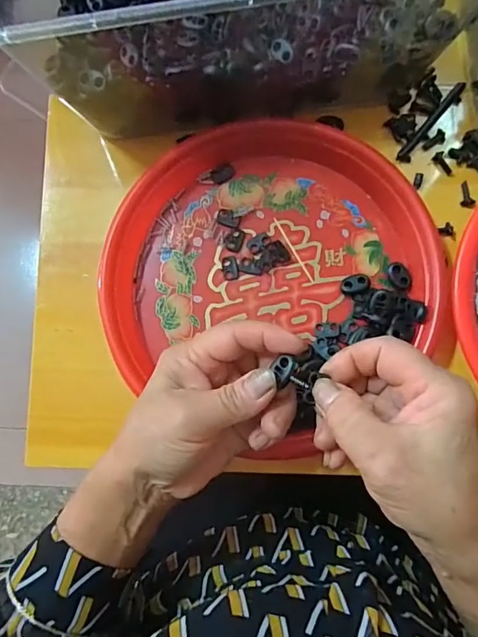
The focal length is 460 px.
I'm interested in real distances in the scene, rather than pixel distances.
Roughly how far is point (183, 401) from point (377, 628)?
0.477ft

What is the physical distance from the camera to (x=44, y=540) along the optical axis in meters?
0.283

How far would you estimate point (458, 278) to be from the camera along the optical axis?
12.78 inches

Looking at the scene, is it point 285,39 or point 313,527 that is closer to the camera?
point 285,39

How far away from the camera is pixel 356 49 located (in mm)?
301

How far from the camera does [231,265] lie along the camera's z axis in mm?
350

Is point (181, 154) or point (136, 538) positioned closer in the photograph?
point (136, 538)

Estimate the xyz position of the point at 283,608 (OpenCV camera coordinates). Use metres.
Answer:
(0.023, 0.145, 0.233)

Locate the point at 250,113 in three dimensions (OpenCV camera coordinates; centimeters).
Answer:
(0.9, -16.3, 36.9)

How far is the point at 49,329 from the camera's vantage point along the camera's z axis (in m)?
0.355

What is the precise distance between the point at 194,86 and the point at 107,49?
0.213 feet

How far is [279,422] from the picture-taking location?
0.255 metres

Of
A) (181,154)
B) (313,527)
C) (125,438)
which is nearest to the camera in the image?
(125,438)

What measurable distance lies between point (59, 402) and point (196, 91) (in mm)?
260

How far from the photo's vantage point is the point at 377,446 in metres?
0.211

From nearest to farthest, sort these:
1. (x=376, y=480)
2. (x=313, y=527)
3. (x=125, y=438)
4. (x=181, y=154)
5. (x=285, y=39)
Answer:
(x=376, y=480) < (x=125, y=438) < (x=285, y=39) < (x=181, y=154) < (x=313, y=527)

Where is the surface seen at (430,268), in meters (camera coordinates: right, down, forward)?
(0.134, -0.035, 0.325)

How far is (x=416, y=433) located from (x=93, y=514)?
0.604 feet

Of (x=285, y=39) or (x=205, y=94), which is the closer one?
(x=285, y=39)

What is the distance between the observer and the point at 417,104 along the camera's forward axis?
361 millimetres

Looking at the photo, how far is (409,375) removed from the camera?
22.6 centimetres

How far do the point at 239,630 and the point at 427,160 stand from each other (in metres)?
0.335

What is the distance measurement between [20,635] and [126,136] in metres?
0.344
